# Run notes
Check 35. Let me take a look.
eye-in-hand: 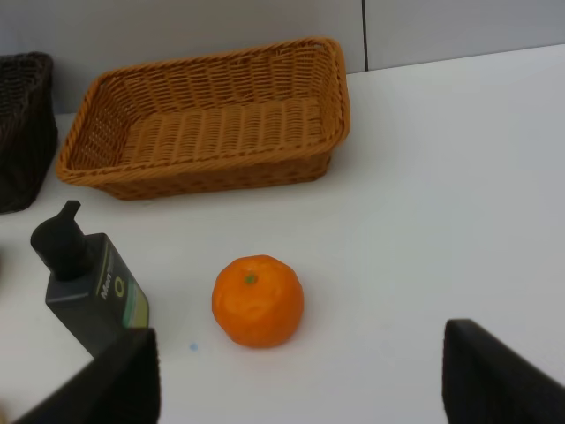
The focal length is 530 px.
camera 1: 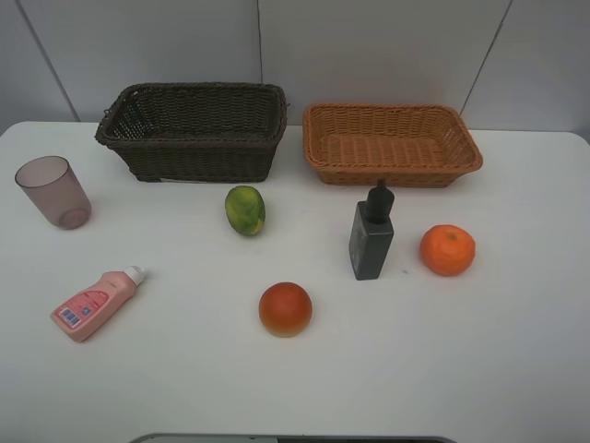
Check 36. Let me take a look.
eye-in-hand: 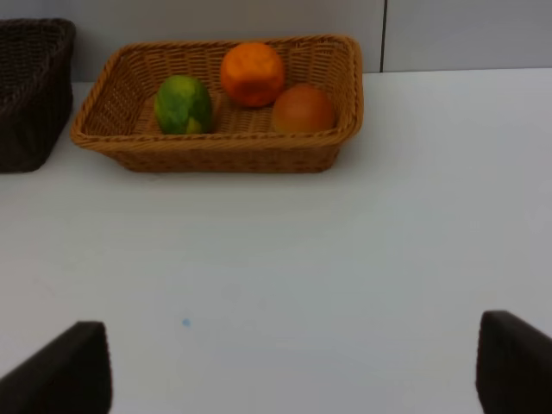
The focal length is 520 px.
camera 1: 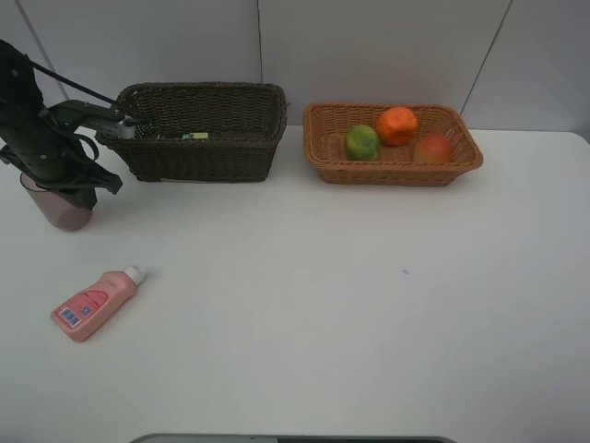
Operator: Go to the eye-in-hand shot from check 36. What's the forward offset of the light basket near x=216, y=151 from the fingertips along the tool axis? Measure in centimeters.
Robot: 38.0 cm
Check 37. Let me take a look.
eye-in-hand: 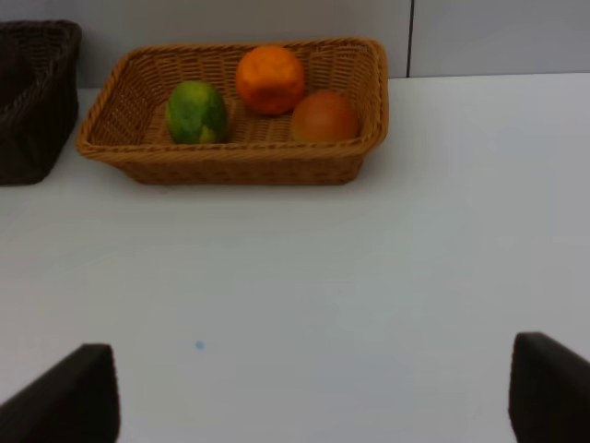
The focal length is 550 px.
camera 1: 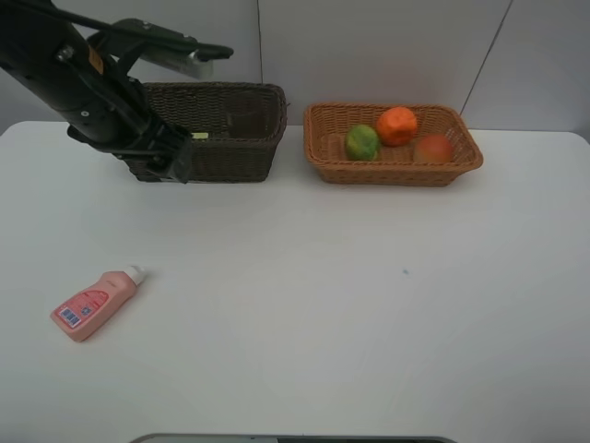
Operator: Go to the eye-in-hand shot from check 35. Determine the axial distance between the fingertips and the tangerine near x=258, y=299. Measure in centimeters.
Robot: 23.9 cm
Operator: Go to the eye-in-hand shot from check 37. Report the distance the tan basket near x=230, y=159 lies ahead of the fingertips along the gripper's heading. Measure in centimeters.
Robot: 37.6 cm
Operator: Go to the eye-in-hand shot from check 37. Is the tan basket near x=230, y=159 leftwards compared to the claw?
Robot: yes
